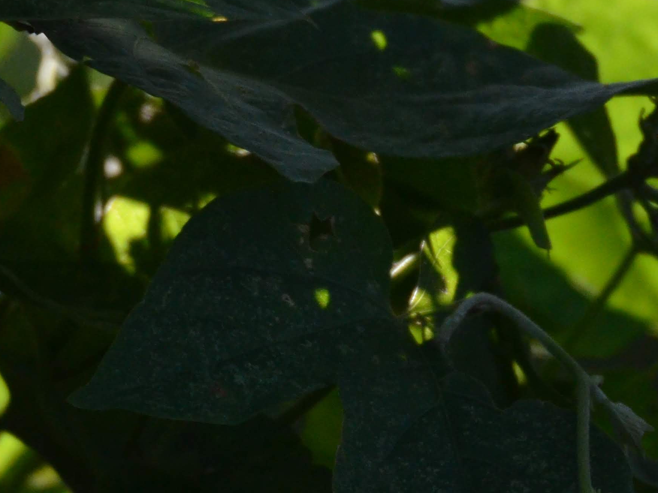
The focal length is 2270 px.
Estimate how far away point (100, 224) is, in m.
0.42
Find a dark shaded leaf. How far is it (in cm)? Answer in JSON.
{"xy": [403, 75], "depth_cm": 39.5}
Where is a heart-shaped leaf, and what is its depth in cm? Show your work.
Position in the image: (253, 308)
Endpoints: (79, 405), (382, 231)
Apparent span = √((382 - 79)² + (405 - 231)²) = 349 px
True span ≈ 5.4 cm
Depth = focal length · true span / apparent span = 2270 · 5.4 / 349 = 35.1 cm
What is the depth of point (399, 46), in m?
0.40
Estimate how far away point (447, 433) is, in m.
0.35
